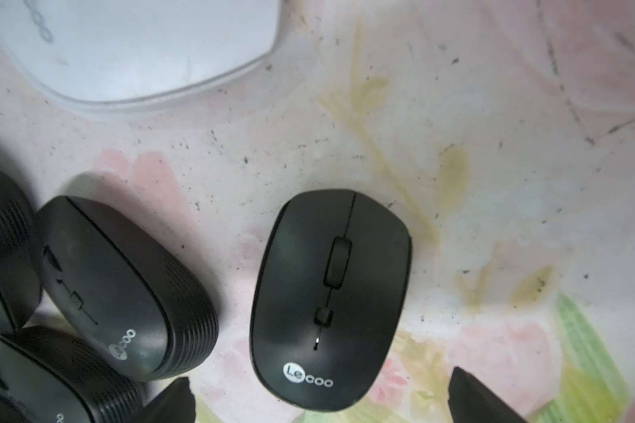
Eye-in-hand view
how much to nudge the hand left or right for the white mouse at x=115, y=57 -> Left: 61 mm.
In this image, is the black oval plastic mice at x=338, y=253 less than 81 mm from the tips of the fingers? -> Yes.
Check the distance from my fingertips to the logo at x=295, y=374. -> About 22 mm.
What's the vertical misalignment between the gripper heading and the white mouse at x=115, y=57, seen in the wrist cam? -> Up: 96 mm.
